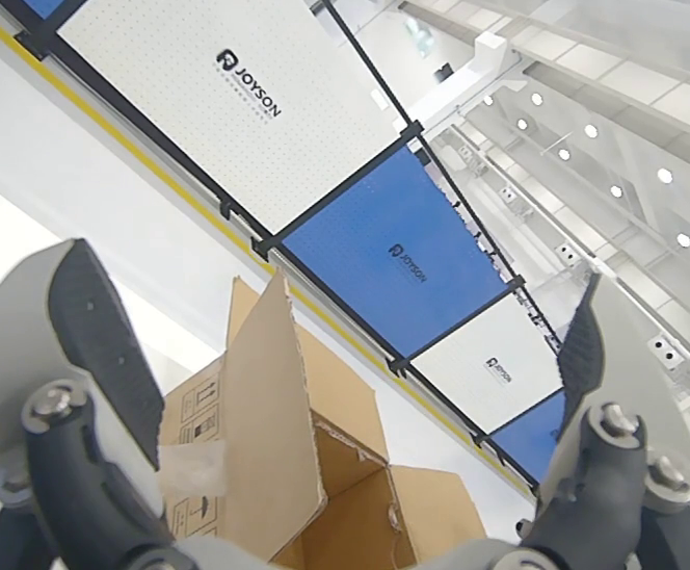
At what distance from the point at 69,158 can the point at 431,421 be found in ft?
9.695

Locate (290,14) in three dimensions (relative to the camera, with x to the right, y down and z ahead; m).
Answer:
(-0.253, -1.258, 2.220)

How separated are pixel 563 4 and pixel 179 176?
23.845 feet

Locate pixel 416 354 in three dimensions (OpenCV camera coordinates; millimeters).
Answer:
(533, 509, 3723)

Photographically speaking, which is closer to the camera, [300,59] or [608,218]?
[300,59]

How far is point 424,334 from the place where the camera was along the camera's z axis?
3616mm

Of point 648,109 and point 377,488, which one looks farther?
point 648,109

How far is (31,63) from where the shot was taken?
199.1cm

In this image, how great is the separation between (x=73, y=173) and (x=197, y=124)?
769 mm

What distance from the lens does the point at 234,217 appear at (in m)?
2.834

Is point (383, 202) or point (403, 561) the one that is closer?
point (403, 561)

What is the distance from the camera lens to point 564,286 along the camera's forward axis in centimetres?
704.1

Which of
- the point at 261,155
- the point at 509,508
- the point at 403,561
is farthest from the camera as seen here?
the point at 509,508

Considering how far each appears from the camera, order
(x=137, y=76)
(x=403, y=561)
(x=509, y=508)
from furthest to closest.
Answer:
(x=509, y=508)
(x=137, y=76)
(x=403, y=561)

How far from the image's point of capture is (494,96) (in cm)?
812.8

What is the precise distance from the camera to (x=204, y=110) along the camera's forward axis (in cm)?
240.8

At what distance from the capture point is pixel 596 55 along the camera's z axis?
281.53 inches

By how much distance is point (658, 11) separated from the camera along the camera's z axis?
19.945 feet

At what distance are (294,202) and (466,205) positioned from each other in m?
1.064

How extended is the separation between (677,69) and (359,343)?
6.340 m

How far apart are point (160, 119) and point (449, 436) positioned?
9.908ft

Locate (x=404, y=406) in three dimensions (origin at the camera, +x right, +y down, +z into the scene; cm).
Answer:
(41.5, 83.0, 346.5)

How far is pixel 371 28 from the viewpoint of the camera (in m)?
7.914
